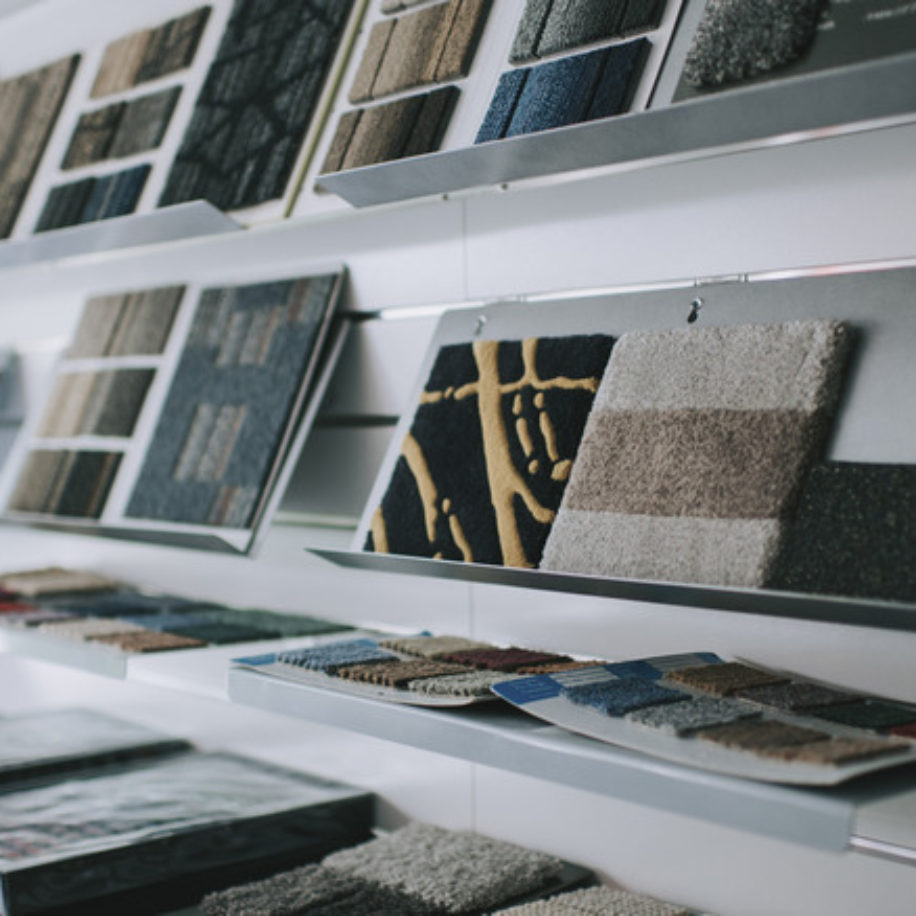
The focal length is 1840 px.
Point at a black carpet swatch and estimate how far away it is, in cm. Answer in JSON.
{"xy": [484, 433], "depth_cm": 172.0}
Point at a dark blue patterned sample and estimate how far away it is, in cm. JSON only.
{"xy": [565, 90], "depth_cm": 163.5}
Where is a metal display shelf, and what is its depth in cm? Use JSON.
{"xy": [655, 774], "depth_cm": 132.8}
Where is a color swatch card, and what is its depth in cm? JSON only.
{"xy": [749, 720], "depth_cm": 140.7}
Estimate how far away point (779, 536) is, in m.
1.435
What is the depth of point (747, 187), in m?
1.653
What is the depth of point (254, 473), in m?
1.968
